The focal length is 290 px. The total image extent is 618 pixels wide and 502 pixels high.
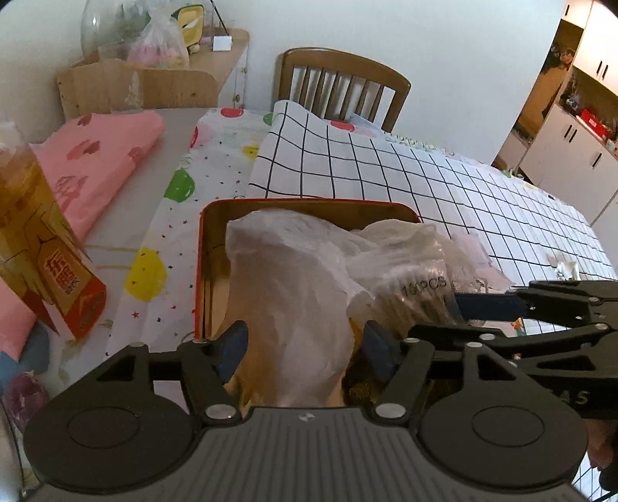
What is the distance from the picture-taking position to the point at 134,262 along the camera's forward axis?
230mm

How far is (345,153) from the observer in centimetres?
39.8

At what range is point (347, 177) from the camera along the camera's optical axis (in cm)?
36.5

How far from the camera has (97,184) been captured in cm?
25.6

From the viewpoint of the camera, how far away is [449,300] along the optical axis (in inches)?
6.48

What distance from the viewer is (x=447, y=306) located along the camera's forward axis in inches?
6.50

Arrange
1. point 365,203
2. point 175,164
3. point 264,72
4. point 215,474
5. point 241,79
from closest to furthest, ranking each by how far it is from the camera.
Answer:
1. point 215,474
2. point 365,203
3. point 175,164
4. point 241,79
5. point 264,72

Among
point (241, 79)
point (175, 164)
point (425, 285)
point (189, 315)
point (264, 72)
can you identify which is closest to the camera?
point (425, 285)

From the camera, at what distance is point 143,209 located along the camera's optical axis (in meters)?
0.272

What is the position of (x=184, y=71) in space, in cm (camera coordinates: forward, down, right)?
(38.4, -31.4, -20.6)

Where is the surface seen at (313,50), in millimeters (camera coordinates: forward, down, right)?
(795, -696, 22)

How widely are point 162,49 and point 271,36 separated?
0.583m

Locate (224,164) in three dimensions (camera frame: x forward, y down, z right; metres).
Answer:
(0.338, -0.115, -0.101)

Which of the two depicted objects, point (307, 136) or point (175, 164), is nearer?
point (175, 164)

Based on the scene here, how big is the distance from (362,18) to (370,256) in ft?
3.439

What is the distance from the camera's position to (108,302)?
20.4 centimetres

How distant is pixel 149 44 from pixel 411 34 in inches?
36.39

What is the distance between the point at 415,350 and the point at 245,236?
0.121 metres

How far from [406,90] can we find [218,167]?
813 mm

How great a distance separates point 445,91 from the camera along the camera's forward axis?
3.232 ft

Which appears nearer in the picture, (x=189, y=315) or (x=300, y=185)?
(x=189, y=315)

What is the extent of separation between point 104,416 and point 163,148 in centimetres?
37.6

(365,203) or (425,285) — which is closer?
(425,285)
